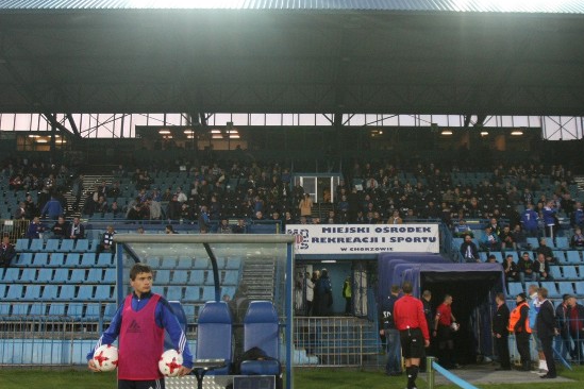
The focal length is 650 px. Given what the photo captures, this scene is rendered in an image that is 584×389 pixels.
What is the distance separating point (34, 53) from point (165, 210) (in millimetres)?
9842

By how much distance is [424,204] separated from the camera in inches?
985

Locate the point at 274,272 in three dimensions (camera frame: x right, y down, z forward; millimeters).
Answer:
(-258, 1213, 10248)

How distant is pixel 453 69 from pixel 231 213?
43.6 feet

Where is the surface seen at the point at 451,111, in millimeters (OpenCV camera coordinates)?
(8552, -4473, 34282)

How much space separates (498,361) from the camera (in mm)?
15390

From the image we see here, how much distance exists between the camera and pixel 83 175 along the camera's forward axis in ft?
111

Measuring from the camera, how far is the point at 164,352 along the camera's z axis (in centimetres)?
631

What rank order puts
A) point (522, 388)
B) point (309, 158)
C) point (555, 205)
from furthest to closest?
point (309, 158)
point (555, 205)
point (522, 388)

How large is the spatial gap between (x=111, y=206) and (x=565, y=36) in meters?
20.8

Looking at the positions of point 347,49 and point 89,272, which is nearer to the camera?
point 89,272

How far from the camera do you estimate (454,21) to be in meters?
24.4

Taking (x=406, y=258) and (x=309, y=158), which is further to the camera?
(x=309, y=158)

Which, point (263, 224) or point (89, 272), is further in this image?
point (263, 224)

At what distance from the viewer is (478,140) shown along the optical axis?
114 feet

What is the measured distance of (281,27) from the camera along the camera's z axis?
86.2 feet

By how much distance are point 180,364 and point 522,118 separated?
32.5m

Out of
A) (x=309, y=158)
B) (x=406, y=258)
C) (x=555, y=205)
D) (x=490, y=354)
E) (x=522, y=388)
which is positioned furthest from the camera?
(x=309, y=158)

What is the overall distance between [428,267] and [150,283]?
31.1 ft

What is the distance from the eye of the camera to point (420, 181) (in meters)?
29.6

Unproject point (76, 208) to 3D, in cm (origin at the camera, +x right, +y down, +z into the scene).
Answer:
(-991, 64, 3077)

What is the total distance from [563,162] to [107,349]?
3282 centimetres

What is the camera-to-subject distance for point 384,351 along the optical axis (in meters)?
15.9
